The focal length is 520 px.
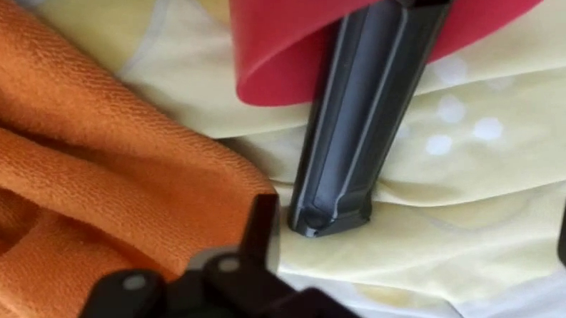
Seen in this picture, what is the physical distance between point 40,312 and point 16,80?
0.107 m

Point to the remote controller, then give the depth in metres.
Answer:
[358, 105], 0.212 metres

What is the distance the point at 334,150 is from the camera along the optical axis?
0.237m

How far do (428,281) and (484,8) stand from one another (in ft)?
0.785

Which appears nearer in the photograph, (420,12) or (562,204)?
(420,12)

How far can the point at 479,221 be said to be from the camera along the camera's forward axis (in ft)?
1.070

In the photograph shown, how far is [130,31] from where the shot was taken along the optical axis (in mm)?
226

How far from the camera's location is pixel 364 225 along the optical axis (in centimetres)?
32.2

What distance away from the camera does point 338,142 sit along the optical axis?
23.2 centimetres

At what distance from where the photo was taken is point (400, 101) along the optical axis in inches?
8.45

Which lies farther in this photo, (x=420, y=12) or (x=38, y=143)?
(x=38, y=143)

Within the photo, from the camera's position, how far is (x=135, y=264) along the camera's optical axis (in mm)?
277

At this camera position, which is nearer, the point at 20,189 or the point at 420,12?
the point at 420,12

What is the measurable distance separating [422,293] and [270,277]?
311mm

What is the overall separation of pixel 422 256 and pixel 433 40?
191 millimetres

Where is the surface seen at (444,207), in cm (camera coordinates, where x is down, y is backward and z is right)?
(3.0, -31.7, 10.0)

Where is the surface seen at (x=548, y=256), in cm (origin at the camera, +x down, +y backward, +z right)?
(6.8, -35.6, 18.6)

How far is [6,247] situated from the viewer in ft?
0.866

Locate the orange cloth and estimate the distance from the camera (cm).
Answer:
[94,217], 25.8 cm
